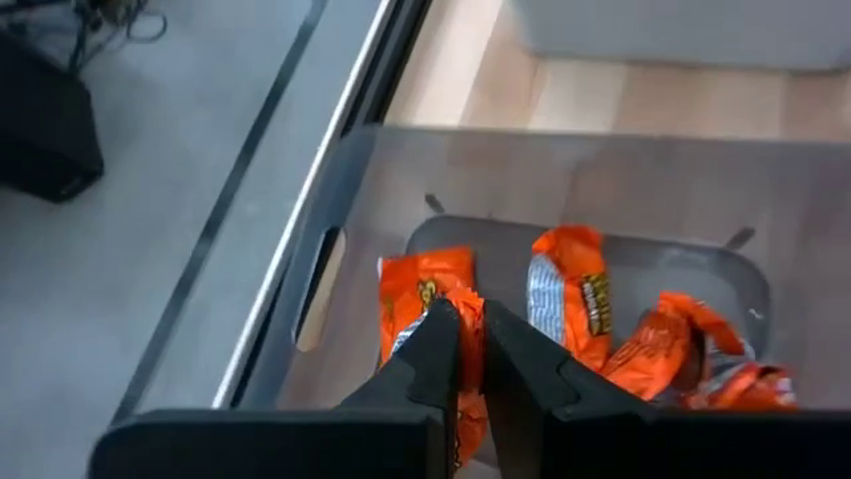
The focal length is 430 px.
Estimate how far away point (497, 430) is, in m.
0.082
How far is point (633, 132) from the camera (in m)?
0.225
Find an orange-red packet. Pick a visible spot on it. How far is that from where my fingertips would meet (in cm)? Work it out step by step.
Where the fingertips would meet: at (469, 319), depth ≈ 11.0 cm
Orange-red packet: at (568, 280), depth ≈ 19.3 cm
Ahead = object depth − fingertip depth = 19.3 − 11.0 = 8.3 cm
Right of the fingertips ≈ 5.2 cm
Down from the fingertips ≈ -0.3 cm
Straight-line distance = √(ahead² + right² + down²) = √(8.3² + 5.2² + (-0.3)²) = 9.8 cm
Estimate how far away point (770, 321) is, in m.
0.181
